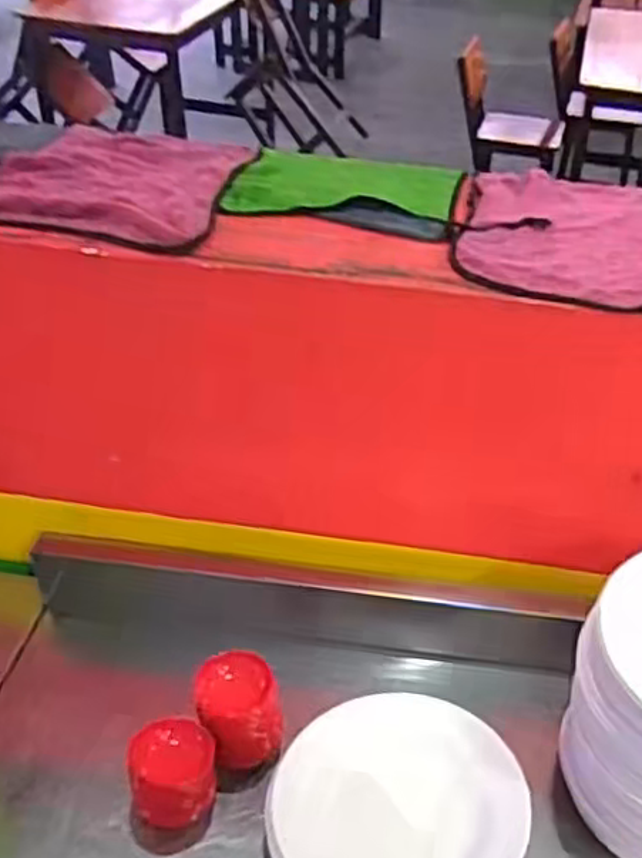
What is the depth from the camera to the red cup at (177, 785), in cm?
79.2
